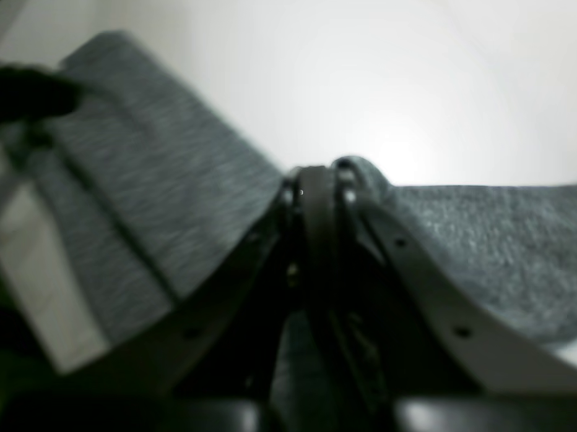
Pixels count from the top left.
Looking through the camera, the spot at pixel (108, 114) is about 12.8 inches away.
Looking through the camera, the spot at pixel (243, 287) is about 2.8 inches away.
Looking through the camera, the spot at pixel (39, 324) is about 10.3 inches away.
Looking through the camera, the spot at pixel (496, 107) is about 9.9 inches away.
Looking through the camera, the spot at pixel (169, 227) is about 10.6 inches away.
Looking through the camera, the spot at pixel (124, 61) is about 13.7 inches away.
